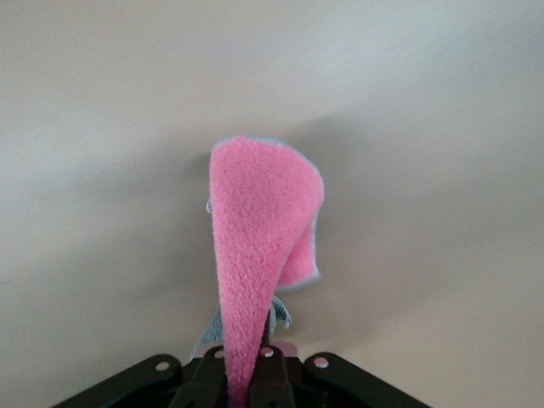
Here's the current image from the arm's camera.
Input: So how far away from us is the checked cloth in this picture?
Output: I don't see any checked cloth in this image.
